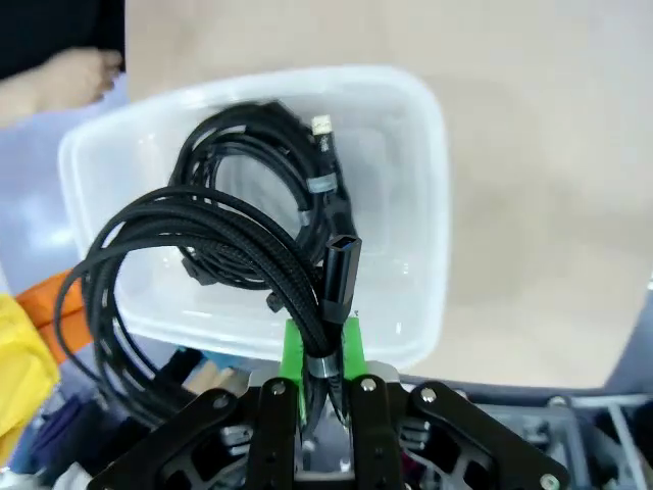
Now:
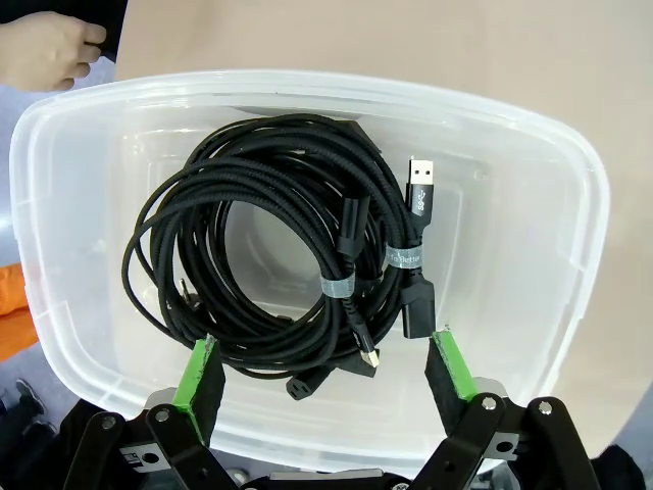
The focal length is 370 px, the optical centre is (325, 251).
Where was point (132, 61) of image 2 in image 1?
[135, 86]
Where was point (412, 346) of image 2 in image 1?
[376, 264]
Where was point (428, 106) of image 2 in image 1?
[286, 83]
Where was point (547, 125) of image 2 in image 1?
[369, 70]
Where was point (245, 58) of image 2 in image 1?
[210, 68]
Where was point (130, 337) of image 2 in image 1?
[166, 285]
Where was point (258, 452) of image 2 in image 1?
[245, 346]
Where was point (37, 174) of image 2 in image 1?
[81, 177]
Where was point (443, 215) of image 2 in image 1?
[372, 153]
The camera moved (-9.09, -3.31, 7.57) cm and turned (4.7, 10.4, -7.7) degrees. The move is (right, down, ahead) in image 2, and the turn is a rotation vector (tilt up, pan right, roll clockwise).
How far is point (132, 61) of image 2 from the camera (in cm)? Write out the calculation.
Same point in image 1: (135, 86)
Lens distortion: too large to triangulate
Depth ≈ 24.9 cm
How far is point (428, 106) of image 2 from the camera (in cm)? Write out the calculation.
Same point in image 1: (286, 83)
Lens distortion: too large to triangulate
Depth ≈ 13.8 cm
